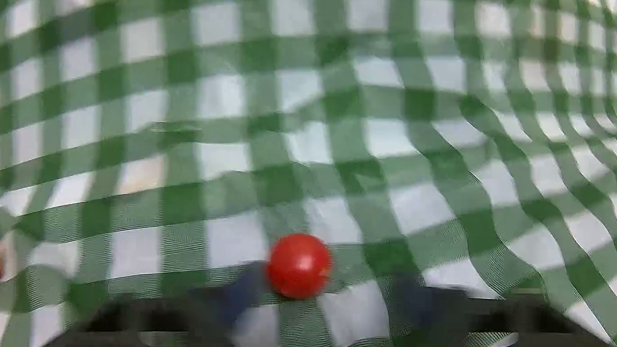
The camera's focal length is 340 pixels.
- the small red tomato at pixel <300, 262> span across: 0.027 metres
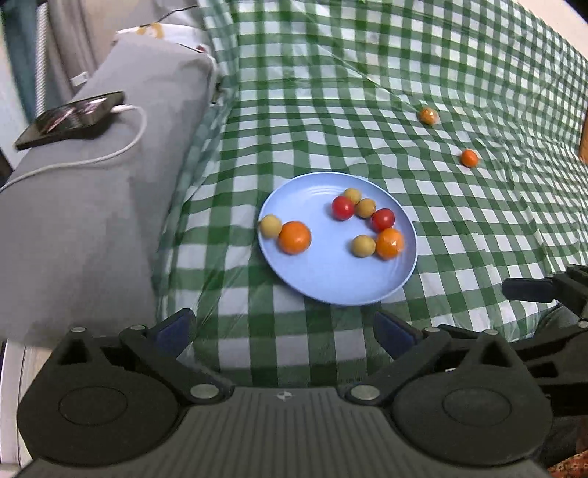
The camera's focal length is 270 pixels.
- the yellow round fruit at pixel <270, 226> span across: 0.025 metres
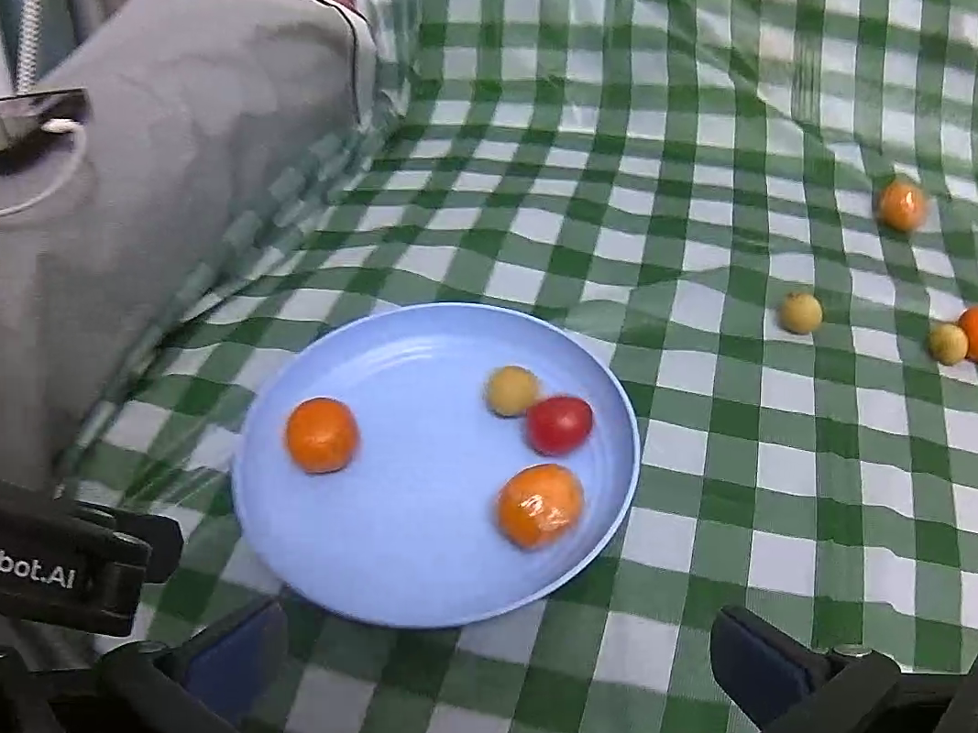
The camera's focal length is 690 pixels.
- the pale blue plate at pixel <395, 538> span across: 0.197 metres
